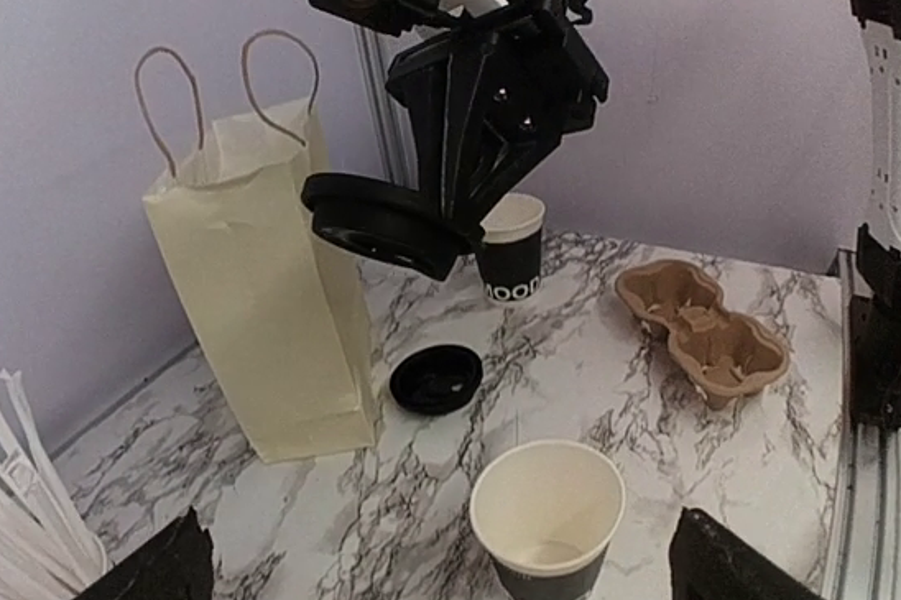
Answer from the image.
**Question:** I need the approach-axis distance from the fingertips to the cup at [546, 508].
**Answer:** 17.5 cm

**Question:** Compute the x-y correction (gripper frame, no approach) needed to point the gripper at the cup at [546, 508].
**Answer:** right 7.1 cm, down 19.6 cm

